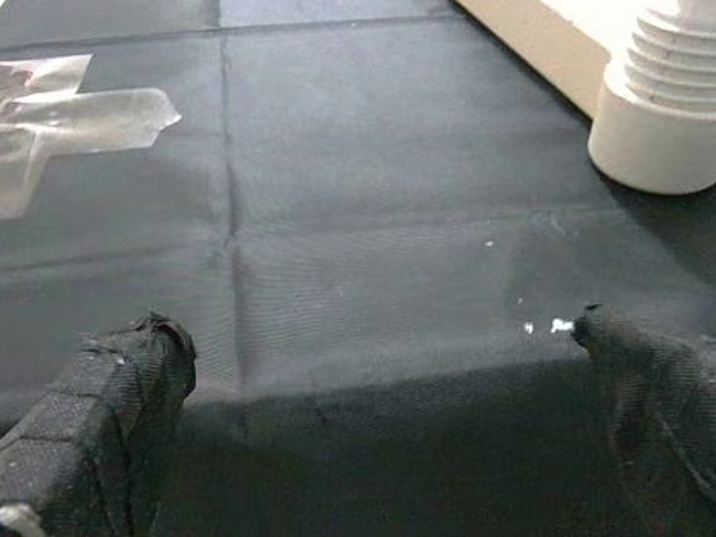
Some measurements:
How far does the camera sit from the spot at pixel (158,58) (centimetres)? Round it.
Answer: 34 centimetres
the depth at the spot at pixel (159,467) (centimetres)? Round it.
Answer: 9 centimetres
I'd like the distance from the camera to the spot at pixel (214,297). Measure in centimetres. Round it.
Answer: 20 centimetres
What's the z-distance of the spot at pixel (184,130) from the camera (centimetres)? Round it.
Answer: 28 centimetres
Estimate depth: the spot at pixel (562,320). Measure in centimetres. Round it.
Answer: 19 centimetres
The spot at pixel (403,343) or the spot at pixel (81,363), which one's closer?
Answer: the spot at pixel (81,363)
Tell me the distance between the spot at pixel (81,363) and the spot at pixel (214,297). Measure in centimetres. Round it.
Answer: 12 centimetres
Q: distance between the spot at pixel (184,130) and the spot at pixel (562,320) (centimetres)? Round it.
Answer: 18 centimetres
